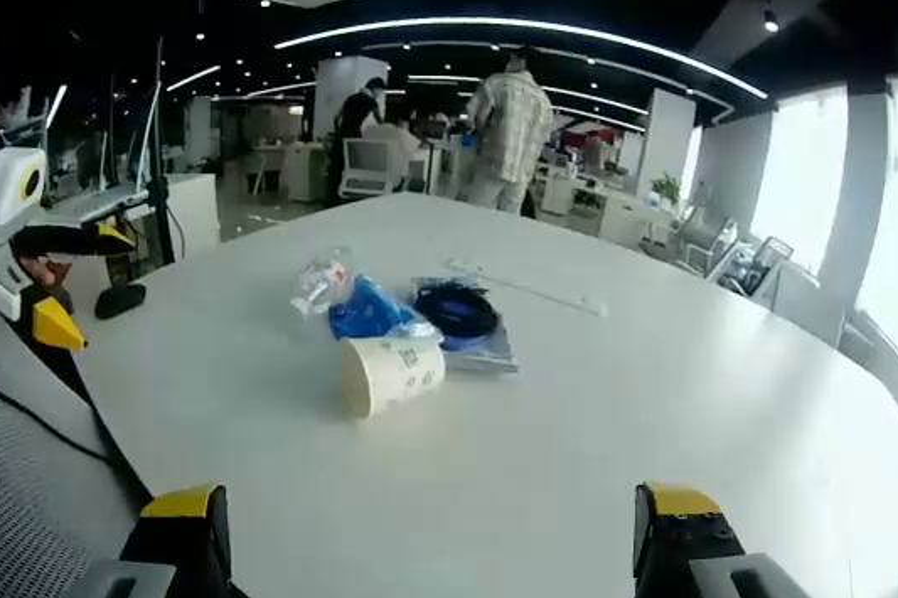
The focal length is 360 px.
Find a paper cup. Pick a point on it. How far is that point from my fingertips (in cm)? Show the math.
Where the fingertips would meet: pixel (457, 483), depth ≈ 12.8 cm
Paper cup: pixel (386, 369), depth ≈ 29.2 cm
Forward = object depth - fingertip depth = 29.2 - 12.8 = 16.4 cm
Right of the fingertips ≈ -4.5 cm
Down from the fingertips ≈ -2.9 cm
Distance = √(forward² + right² + down²) = √(16.4² + (-4.5)² + (-2.9)²) = 17.3 cm
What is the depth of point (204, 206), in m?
1.705
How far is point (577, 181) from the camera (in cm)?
277.9
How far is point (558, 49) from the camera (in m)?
3.570
